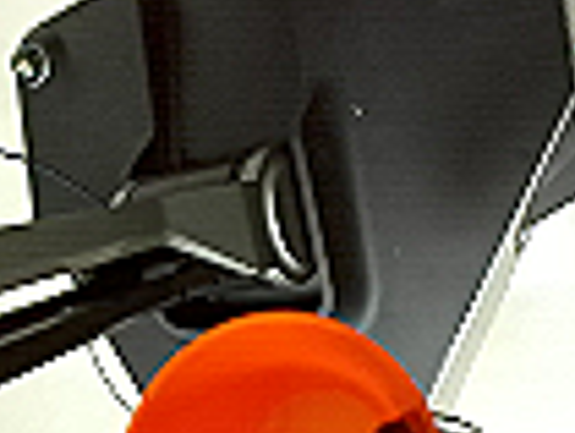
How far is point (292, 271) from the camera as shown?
1.340ft

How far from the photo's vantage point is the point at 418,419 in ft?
0.432

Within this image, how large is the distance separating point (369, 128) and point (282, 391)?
0.974ft

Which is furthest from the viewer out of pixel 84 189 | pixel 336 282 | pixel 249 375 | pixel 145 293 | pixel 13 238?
pixel 84 189

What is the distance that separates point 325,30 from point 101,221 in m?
0.275

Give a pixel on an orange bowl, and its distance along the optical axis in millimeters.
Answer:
(276, 408), 183 millimeters

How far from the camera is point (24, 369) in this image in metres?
0.261

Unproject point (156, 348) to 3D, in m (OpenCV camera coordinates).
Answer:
(-0.150, 0.152, 0.586)

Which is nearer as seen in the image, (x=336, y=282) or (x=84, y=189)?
(x=336, y=282)

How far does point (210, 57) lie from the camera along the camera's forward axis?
57.6 centimetres

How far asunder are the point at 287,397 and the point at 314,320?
38 mm

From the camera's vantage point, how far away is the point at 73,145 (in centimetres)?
64.9

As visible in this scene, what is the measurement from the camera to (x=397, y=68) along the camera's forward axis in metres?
0.420

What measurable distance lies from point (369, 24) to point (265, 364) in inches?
13.60

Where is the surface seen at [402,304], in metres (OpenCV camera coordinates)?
(0.099, 0.075, 0.416)

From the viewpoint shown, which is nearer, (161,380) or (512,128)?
(161,380)

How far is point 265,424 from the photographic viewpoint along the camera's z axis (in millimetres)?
183

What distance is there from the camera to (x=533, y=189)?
1.211 feet
